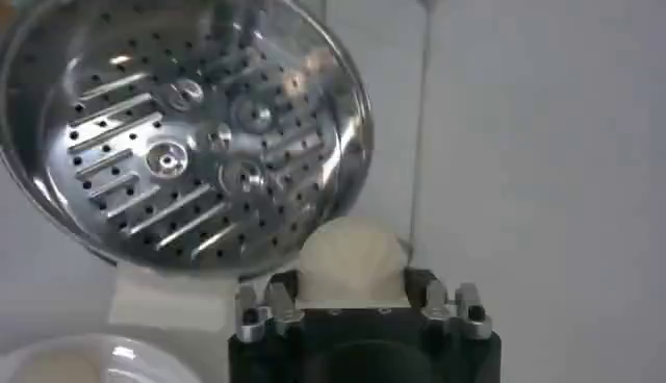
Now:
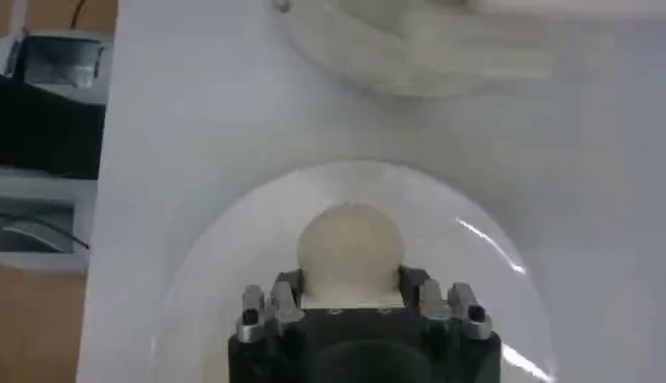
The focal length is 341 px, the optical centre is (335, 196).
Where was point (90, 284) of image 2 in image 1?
out of view
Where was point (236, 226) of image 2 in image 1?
out of view
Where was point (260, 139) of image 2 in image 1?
[47, 290]
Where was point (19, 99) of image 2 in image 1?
out of view
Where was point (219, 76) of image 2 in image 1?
[24, 235]
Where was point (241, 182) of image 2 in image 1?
[16, 326]
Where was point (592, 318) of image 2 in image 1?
out of view
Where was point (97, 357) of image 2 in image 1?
out of view
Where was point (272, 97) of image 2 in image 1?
[68, 256]
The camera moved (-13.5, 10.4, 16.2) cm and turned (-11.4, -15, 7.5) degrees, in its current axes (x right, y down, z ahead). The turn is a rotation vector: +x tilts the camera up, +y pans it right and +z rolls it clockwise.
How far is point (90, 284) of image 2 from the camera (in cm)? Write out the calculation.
In image 1: out of view, so can't triangulate
Depth by eye ≈ 26.8 cm
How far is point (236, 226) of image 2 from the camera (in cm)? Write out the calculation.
In image 1: out of view, so can't triangulate
Depth by eye ≈ 26.0 cm
